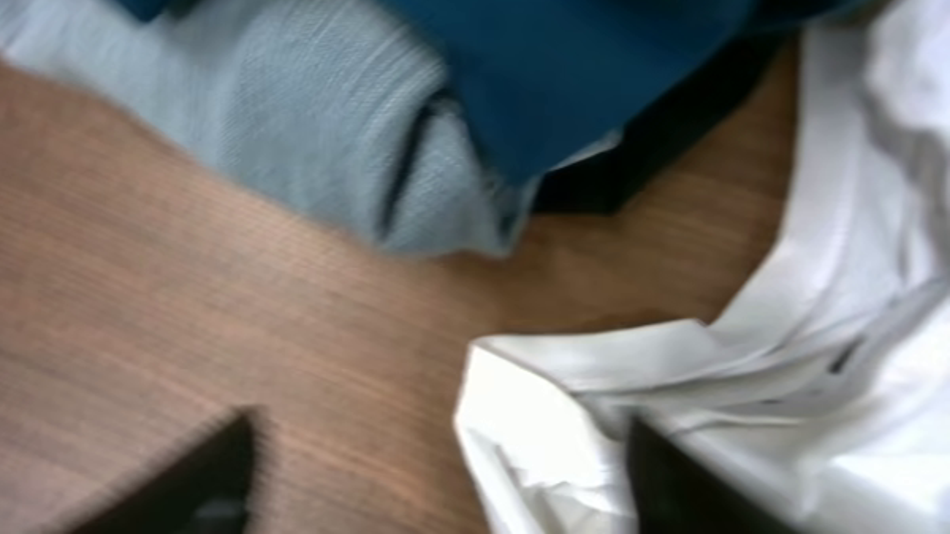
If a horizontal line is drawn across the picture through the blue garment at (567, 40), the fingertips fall below it.
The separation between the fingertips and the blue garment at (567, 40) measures 7 centimetres.
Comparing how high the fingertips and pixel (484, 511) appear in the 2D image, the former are higher.
